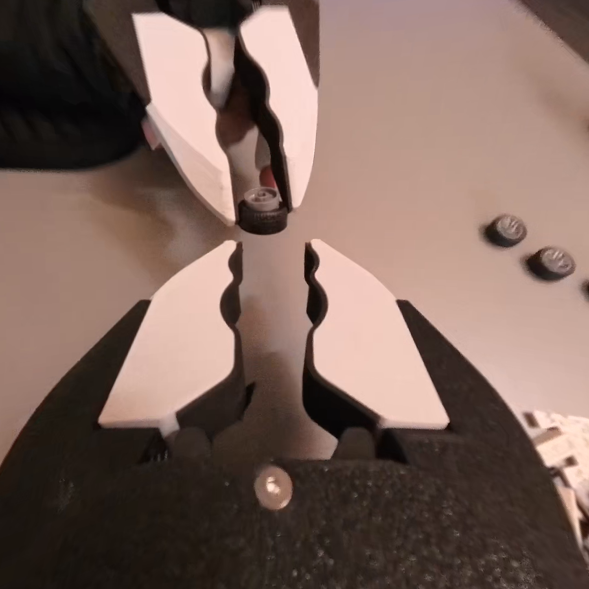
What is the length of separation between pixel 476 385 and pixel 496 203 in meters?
0.206

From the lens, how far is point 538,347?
0.189 meters

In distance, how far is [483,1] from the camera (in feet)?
1.172

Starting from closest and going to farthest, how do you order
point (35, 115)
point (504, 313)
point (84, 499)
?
1. point (84, 499)
2. point (504, 313)
3. point (35, 115)

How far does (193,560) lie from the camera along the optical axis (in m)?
0.045

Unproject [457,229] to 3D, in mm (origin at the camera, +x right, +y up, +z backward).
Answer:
(110, 46, -221)

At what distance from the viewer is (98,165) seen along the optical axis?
23.7 centimetres

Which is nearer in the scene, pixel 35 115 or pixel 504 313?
pixel 504 313

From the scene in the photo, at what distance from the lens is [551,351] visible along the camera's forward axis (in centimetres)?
18.8

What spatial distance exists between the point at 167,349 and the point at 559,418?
18.8cm

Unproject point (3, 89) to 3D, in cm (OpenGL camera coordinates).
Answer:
(-23.5, 16.6, -22.5)

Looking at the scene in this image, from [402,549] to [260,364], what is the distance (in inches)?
5.36

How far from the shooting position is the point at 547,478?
6.1 cm

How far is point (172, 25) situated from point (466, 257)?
0.206 metres

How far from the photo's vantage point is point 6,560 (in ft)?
0.152

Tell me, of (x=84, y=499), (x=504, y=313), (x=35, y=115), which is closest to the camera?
(x=84, y=499)

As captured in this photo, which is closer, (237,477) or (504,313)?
(237,477)

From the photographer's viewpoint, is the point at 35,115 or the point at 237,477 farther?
the point at 35,115

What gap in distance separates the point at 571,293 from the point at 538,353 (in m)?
0.050

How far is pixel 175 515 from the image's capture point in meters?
0.049

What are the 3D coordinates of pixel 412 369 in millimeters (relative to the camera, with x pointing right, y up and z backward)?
(27, -17, -77)

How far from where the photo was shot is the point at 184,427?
0.066 m

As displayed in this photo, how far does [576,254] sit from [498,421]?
0.687ft
